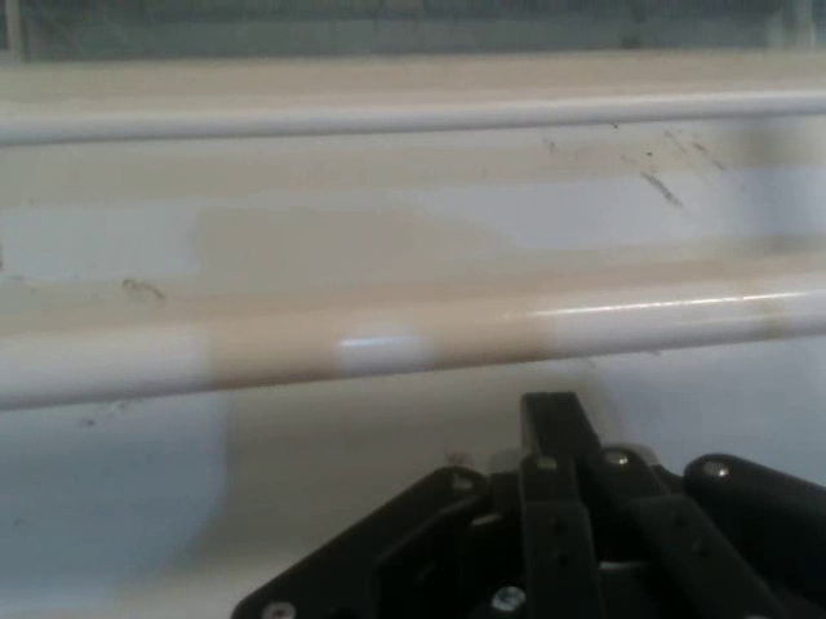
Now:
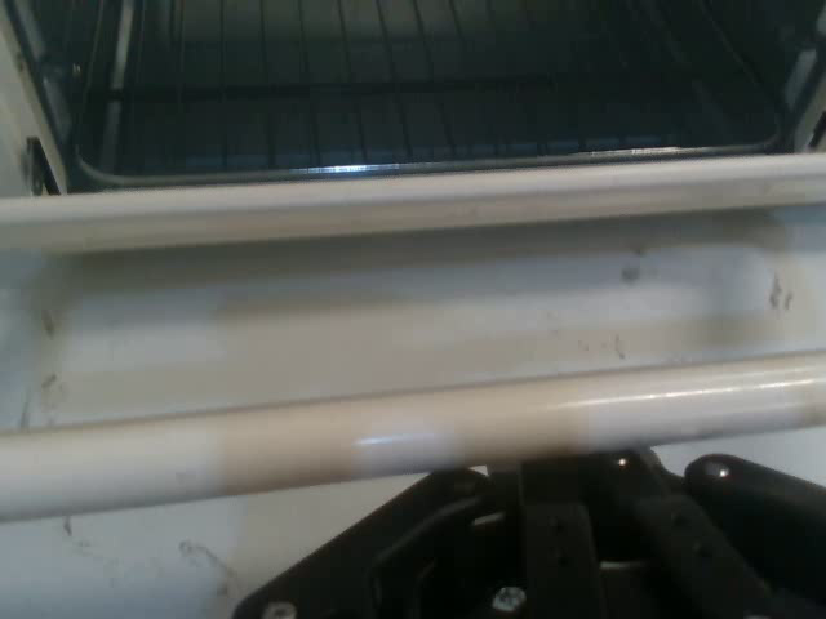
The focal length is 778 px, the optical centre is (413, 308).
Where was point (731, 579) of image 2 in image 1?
on the gripper
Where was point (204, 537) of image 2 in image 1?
[151, 276]
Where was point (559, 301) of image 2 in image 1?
[550, 64]
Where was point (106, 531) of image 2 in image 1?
[41, 267]
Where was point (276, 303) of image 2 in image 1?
[234, 51]
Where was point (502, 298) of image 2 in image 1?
[487, 59]
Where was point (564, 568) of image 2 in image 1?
on the gripper
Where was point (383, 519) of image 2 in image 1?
on the gripper
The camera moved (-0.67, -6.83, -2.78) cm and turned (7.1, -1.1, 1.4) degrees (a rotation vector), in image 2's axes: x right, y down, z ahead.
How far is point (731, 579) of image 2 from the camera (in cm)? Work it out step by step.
Same point in image 1: it moves with the camera, so can't triangulate
Depth ≈ 9.8 cm
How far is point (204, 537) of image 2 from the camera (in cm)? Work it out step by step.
Same point in image 1: (151, 276)
Lens distortion: small
With the camera's turn undone = (151, 276) rotated by (-7.1, 1.1, -1.4) degrees = (167, 379)
Shift in y = 379 − 537 = -158 px
Pixels from centre = 379 − 308 = 71 px
Depth = (focal length × move down − pixels from centre × move ahead) / shift = (778 × (-6.83) − 71 × (-2.78)) / (-158) = (-5313.74 − (-197.38)) / (-158) = -5116.36 / (-158) = 32.4 cm
